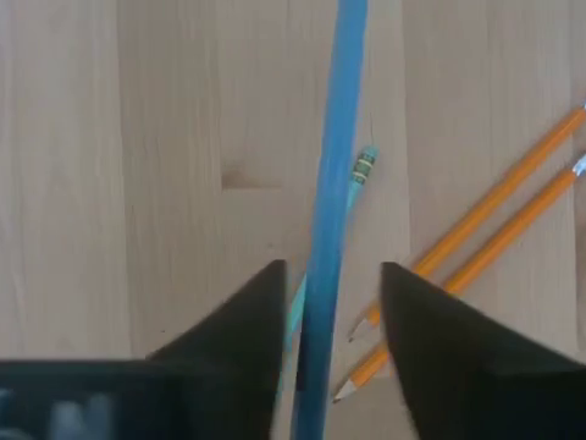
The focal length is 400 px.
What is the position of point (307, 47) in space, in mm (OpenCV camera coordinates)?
(7, -86, 195)

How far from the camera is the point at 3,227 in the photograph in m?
0.184

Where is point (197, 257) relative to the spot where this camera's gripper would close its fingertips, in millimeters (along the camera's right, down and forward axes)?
(-58, -1, 82)

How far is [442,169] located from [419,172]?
1.3 centimetres

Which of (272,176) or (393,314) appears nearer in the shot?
(393,314)

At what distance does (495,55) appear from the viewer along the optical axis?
0.204 metres

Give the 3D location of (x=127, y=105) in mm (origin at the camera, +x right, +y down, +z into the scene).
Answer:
(-78, -54, 188)

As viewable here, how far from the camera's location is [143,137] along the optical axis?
0.189 m

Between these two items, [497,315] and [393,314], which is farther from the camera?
[497,315]

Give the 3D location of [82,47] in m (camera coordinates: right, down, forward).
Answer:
(-0.099, -0.081, 0.186)

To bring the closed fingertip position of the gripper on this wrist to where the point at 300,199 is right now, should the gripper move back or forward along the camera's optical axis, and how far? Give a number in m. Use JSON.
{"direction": "forward", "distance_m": 0.086}

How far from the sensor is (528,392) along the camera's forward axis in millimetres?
48

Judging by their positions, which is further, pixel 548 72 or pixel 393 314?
pixel 548 72

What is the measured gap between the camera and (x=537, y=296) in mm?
207

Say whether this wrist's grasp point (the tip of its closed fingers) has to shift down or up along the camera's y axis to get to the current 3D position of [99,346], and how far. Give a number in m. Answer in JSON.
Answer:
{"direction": "down", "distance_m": 0.041}

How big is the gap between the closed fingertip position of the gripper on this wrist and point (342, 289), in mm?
91

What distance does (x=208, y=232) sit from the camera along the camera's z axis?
0.628 feet

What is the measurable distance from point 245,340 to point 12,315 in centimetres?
17.3

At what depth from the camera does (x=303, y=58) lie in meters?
0.195

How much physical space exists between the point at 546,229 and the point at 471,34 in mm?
110

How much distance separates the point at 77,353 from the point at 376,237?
0.154m

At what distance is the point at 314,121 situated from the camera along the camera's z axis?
0.642 feet

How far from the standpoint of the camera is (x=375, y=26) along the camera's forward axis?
19.8 cm

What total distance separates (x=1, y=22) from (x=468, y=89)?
0.746 ft

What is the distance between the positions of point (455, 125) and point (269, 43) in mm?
103
